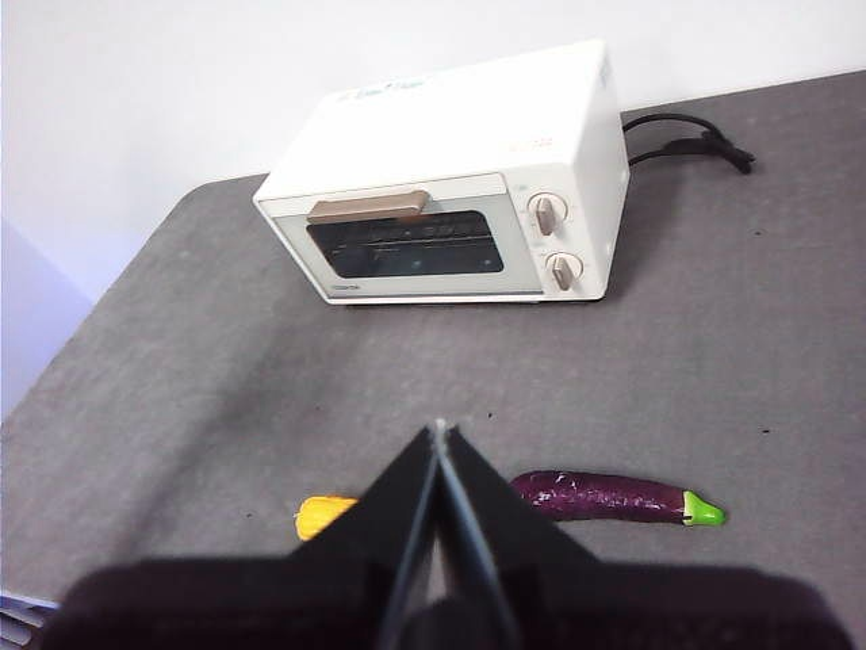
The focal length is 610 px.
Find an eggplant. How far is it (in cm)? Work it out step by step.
Position in the image: (560, 494)
Edge pixels: (617, 519), (619, 477)
Apparent size = sqrt((619 - 617)**2 + (519 - 477)**2) = 42 px
True size ~ 3.3 cm
Depth = focal length * true size / apparent size = 610 * 3.3 / 42 = 47.9 cm
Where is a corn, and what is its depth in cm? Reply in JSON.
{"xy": [320, 511], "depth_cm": 56.3}
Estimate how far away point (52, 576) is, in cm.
67.2
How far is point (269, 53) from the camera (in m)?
0.94
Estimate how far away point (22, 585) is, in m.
0.68
